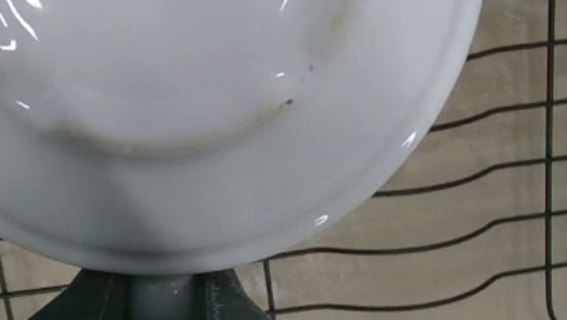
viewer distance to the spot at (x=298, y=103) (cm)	10
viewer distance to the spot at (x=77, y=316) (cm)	9
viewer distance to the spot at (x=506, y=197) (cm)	34
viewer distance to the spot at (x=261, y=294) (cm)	33
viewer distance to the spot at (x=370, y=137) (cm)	11
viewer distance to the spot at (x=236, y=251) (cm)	11
